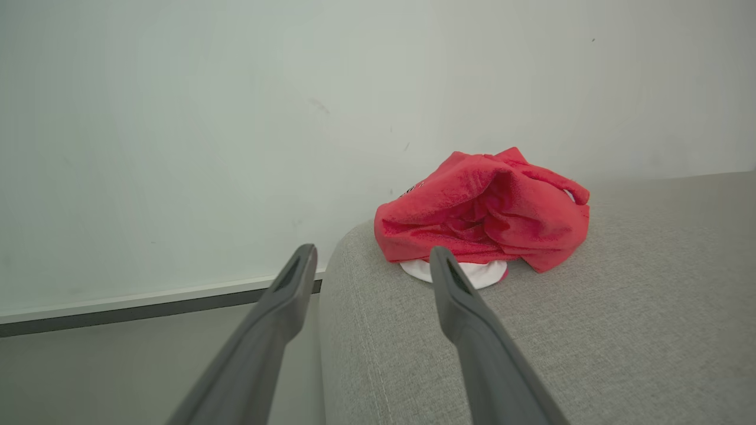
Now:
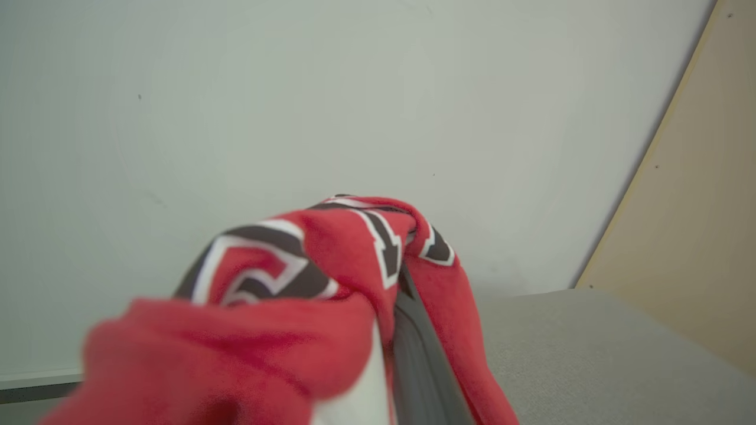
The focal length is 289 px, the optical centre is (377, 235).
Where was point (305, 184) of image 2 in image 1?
[432, 59]
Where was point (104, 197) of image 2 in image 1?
[256, 97]
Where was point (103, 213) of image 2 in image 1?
[256, 115]
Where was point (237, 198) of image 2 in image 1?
[368, 84]
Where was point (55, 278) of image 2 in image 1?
[225, 184]
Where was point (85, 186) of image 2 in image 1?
[239, 87]
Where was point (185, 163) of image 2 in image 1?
[321, 50]
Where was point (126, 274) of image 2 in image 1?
[280, 175]
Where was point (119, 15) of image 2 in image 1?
out of view
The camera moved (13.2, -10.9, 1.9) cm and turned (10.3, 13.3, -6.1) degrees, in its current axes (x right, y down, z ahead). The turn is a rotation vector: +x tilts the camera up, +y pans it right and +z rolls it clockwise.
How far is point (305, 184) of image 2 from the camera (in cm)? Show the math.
Match in image 1: (432, 59)
Lens distortion: small
Without the rotation = (432, 59) rotated by (-10.3, -13.3, 6.1) degrees = (376, 129)
Disparity in x = 376 - 305 = 71 px
Pixels from centre = 376 - 377 = -1 px
Depth = (focal length * move right - pixels from centre * move ahead) / disparity = (289 * 13.2 - (-1) * 1.9) / 71 = (3814.8 - (-1.9)) / 71 = 3816.7 / 71 = 53.8 cm
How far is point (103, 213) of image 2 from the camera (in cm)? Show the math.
Match in image 1: (256, 115)
Lens distortion: too large to triangulate
Depth by eye ≈ 43.0 cm
